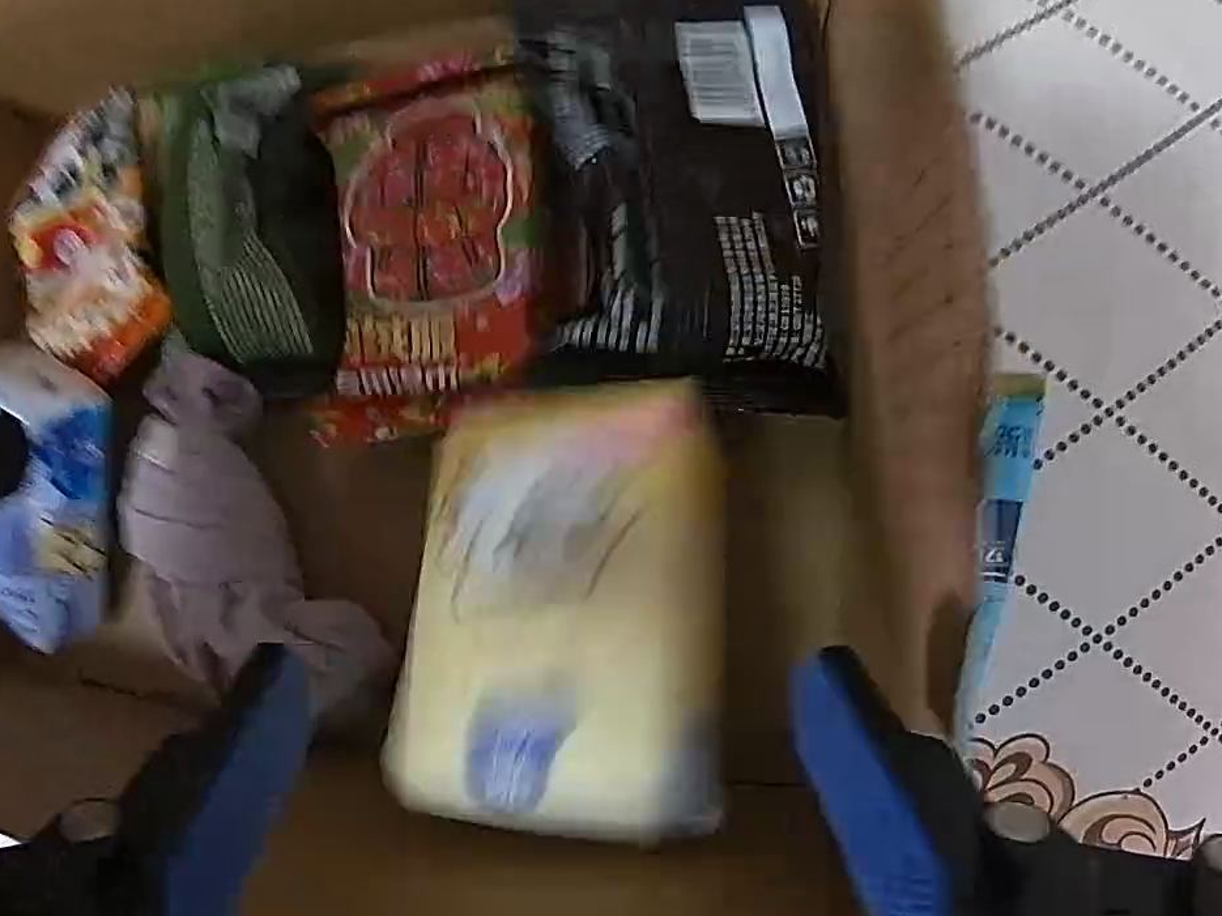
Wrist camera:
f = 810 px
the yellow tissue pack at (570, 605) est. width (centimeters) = 7.2
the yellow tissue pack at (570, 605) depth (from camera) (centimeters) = 17.4
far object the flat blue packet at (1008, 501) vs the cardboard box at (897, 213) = flat blue packet
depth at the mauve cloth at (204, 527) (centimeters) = 21.4
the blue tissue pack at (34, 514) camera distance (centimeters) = 22.9
